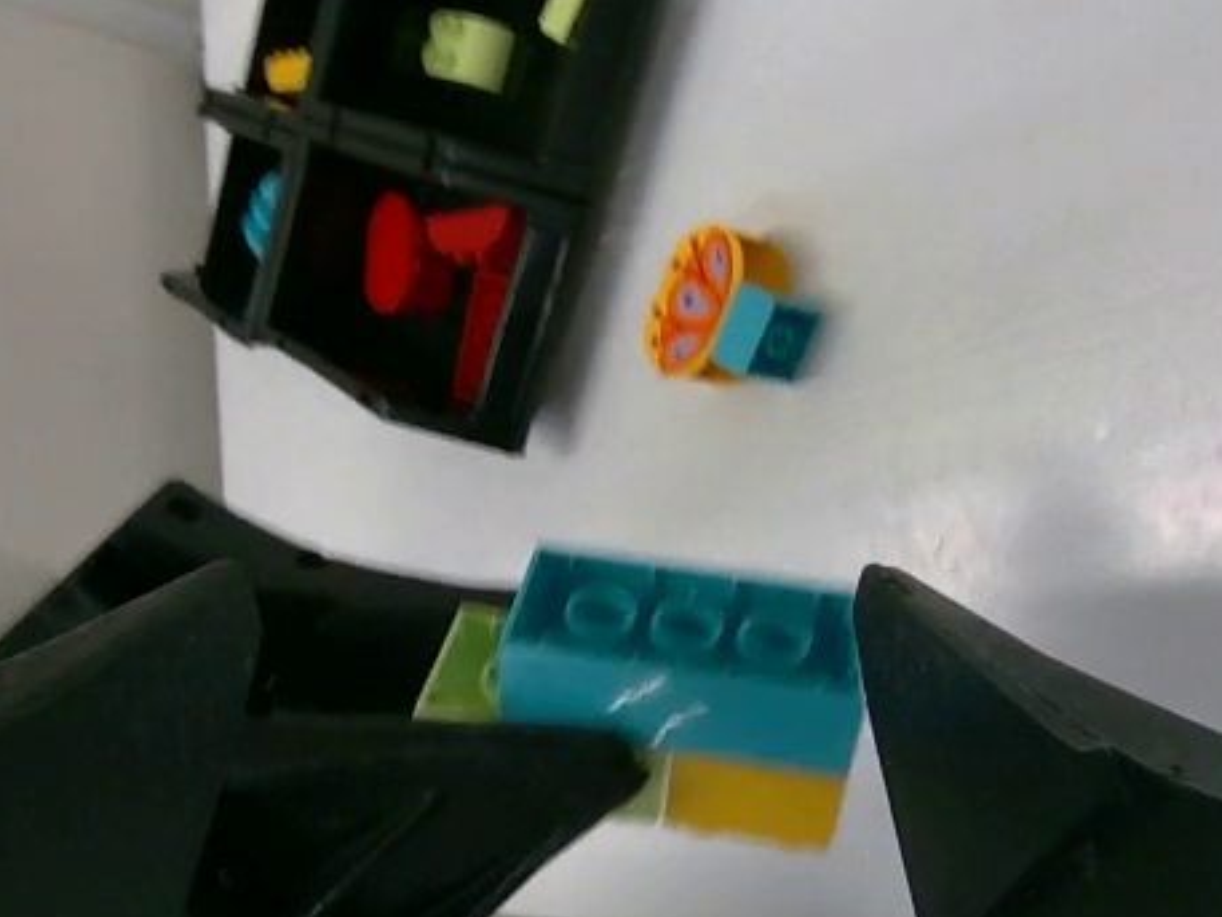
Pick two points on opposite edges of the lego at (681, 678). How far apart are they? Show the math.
Real size ≈ 3.4 cm
Edges: (671, 749), (696, 572)
Size in the image = √((696 - 671)² + (749 - 572)²) = 179 px
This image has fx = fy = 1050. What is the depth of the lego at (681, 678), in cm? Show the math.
Depth = focal length × real size / size in the image = 1050 × 3.4 / 179 = 19.9 cm
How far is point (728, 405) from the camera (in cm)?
44.0
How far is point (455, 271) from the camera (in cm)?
56.5
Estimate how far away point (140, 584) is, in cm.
22.8
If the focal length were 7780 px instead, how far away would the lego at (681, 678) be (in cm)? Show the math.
Depth = focal length × real size / size in the image = 7780 × 3.4 / 179 = 147.8 cm
